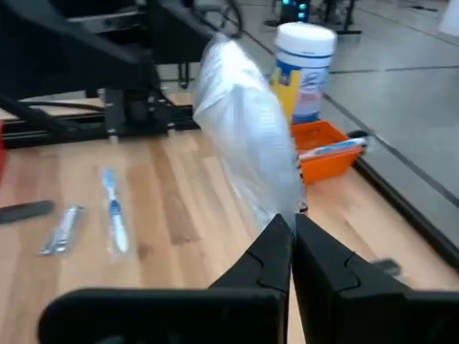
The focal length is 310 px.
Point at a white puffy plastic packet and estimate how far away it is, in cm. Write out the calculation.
Pixel: (243, 129)
Endpoints: (218, 151), (284, 115)
Size in the image = √((284 − 218)² + (151 − 115)²) = 75 px
Physical size ≈ 3.0 cm
Depth = focal length × physical size ÷ size in the image = 310 × 3.0 ÷ 75 = 12.4 cm
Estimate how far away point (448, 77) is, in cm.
388.9
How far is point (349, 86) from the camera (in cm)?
329.9
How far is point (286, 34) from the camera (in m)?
0.54
